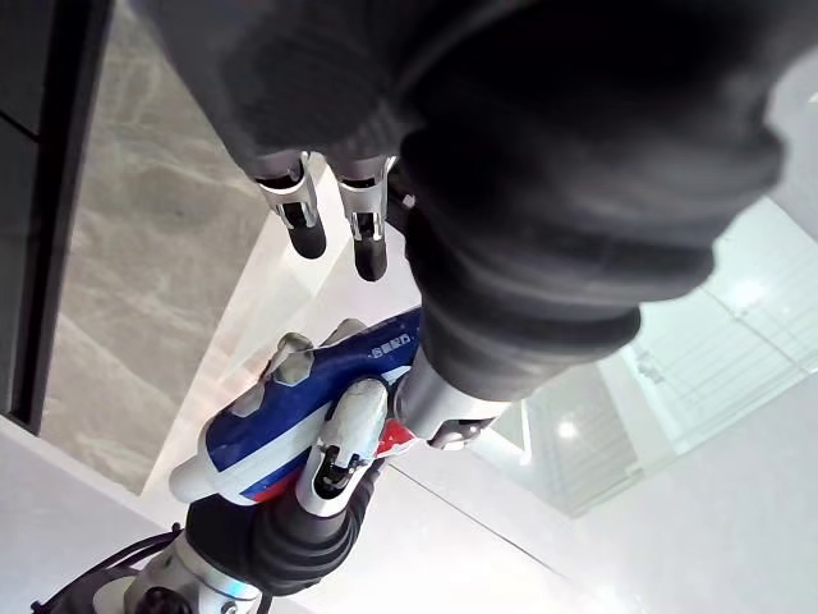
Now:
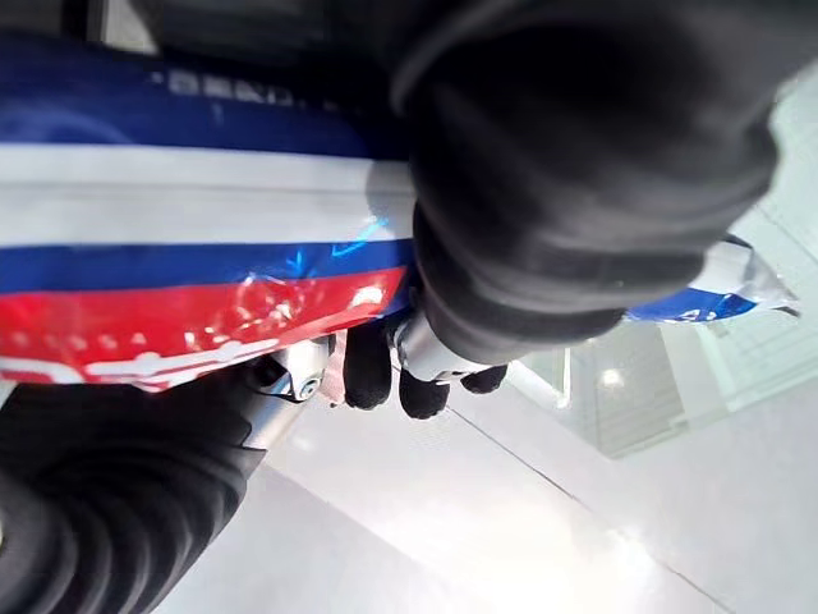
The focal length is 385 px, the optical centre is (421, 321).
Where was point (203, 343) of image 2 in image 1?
moved
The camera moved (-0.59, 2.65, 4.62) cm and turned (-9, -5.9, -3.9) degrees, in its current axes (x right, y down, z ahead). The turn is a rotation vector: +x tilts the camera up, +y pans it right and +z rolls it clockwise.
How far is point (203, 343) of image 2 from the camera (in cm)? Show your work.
Match in image 1: it moved, so can't triangulate
Depth by eye ≈ 7.6 cm
